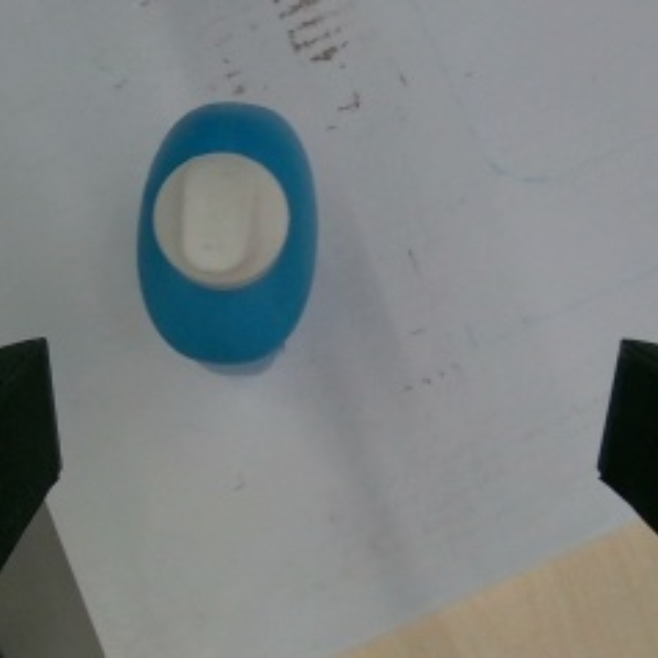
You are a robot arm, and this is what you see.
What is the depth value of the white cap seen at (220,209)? 14 centimeters.
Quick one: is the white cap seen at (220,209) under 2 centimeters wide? No.
